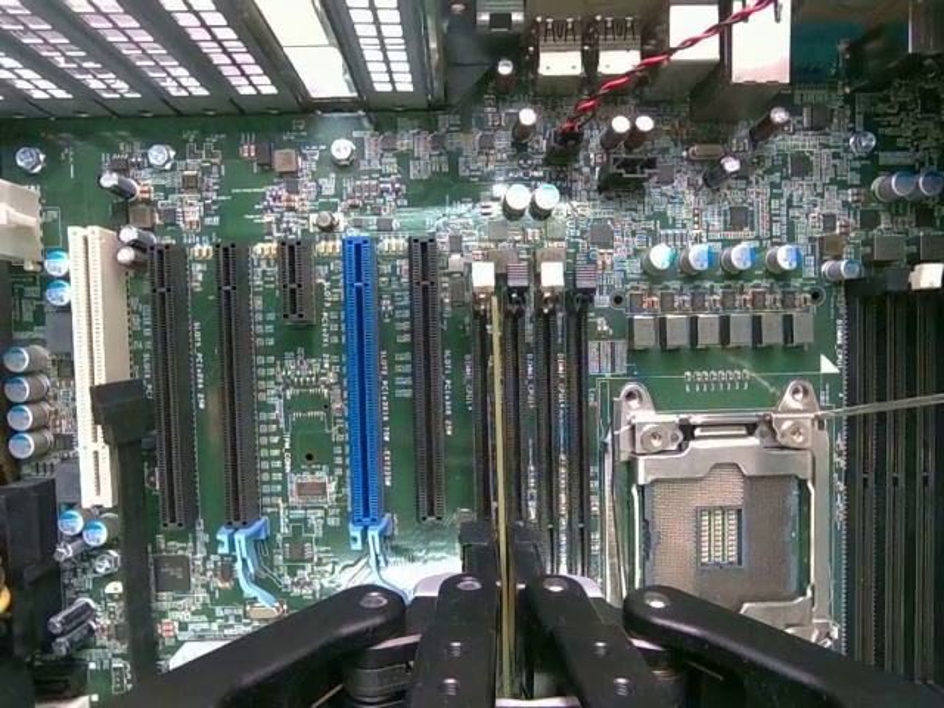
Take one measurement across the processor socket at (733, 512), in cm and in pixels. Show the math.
Actual size ≈ 6.7 cm
Edges: (633, 517), (829, 509)
Apparent size = sqrt((829 - 633)^2 + (517 - 509)^2) = 196 px
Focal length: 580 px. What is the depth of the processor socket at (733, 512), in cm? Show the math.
Depth = focal length * actual size / apparent size = 580 * 6.7 / 196 = 19.8 cm
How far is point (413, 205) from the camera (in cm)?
19.0
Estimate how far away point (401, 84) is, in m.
0.17
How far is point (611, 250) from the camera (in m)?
0.19
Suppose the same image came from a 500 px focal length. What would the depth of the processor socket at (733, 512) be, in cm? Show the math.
Depth = focal length * actual size / apparent size = 500 * 6.7 / 196 = 17.1 cm
